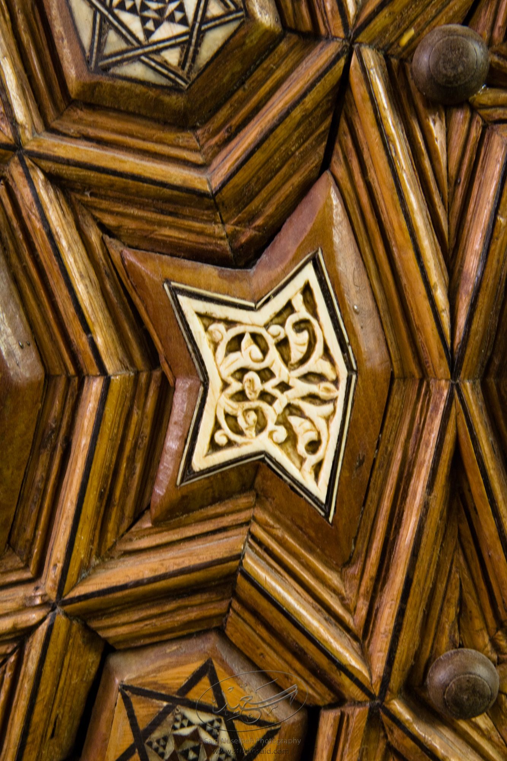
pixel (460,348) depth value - 23.0 centimeters.
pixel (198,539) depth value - 23.4 centimeters.
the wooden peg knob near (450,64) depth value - 22.0 centimeters.
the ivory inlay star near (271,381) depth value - 23.3 centimeters.
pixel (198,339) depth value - 23.1 centimeters.
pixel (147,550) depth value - 23.2 centimeters.
